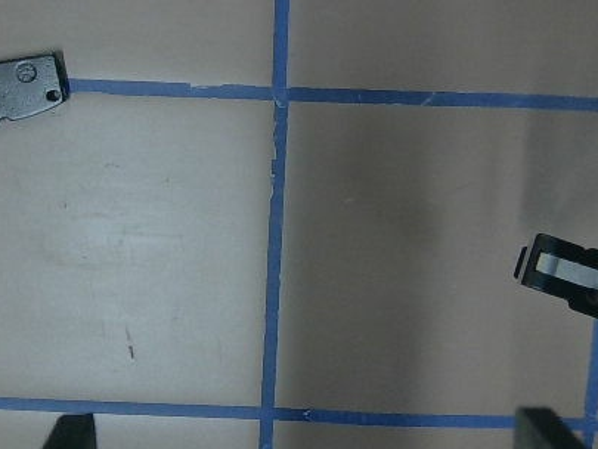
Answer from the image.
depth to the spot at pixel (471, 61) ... 47.8 cm
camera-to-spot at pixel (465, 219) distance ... 50.2 cm
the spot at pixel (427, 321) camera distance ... 51.7 cm
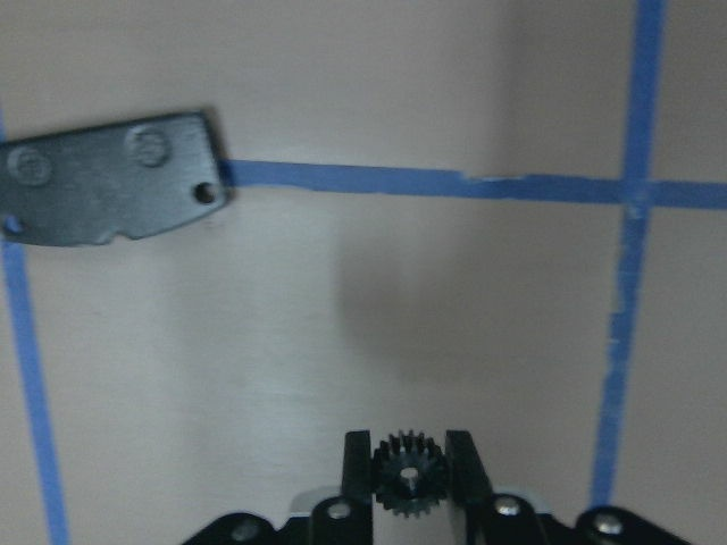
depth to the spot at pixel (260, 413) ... 22.4 cm
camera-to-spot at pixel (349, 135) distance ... 19.3 cm
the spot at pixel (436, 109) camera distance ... 19.0 cm
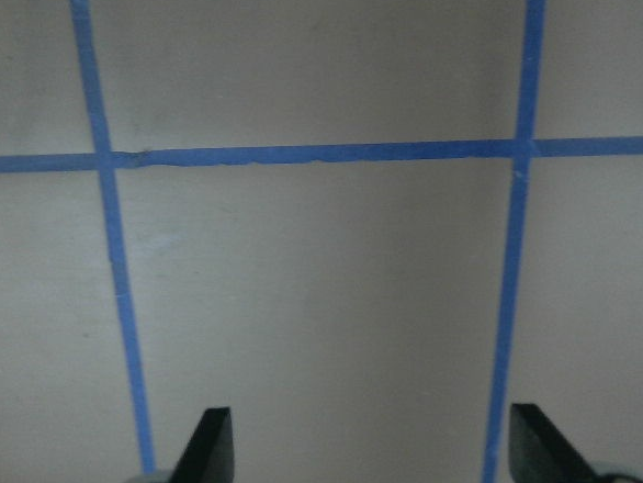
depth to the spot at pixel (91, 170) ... 30.0 cm
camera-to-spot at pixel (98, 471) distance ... 36.9 cm
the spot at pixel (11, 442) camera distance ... 36.5 cm
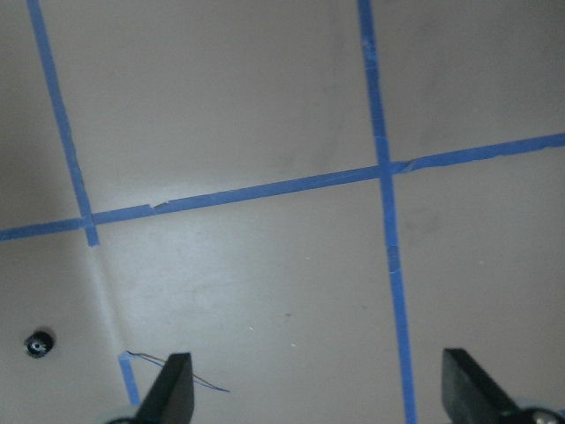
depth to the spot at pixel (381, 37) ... 30.1 cm
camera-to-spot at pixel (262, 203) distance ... 33.3 cm
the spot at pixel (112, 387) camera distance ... 37.8 cm
